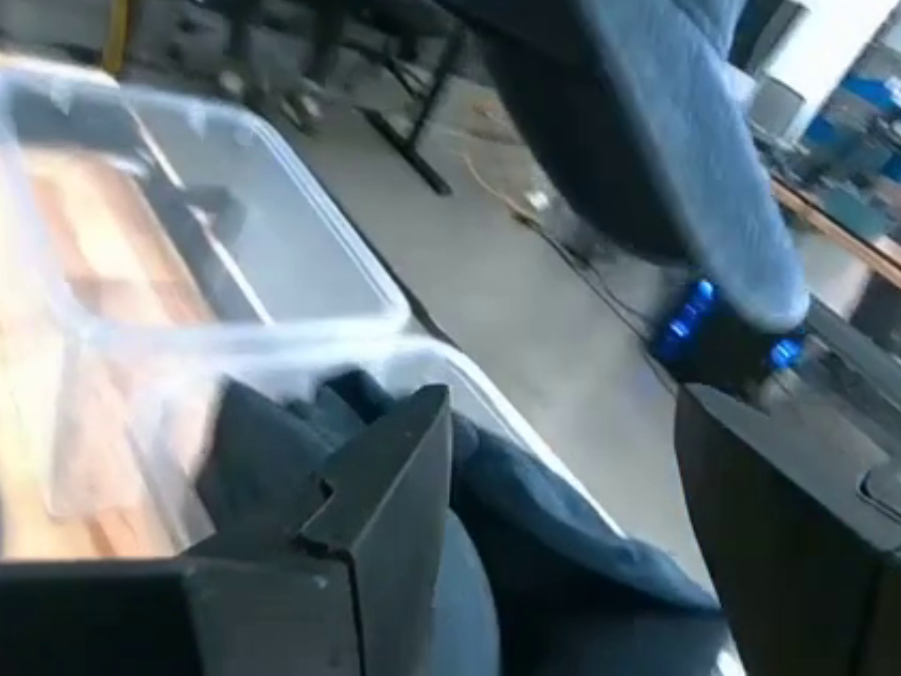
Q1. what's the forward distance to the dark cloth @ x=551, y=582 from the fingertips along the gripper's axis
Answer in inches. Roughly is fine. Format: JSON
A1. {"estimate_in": 5}

